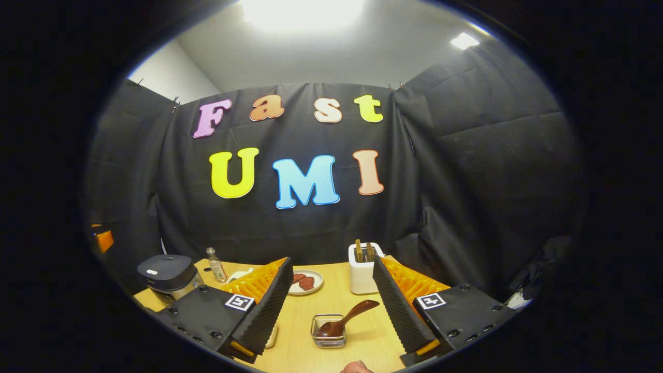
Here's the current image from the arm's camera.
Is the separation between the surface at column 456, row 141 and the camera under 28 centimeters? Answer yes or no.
no

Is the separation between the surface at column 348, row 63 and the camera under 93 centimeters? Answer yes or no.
no

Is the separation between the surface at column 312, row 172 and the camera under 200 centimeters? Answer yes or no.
yes

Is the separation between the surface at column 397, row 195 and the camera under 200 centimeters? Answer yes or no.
yes

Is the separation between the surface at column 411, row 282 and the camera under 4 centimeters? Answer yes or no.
no

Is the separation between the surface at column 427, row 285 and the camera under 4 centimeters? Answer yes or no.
no

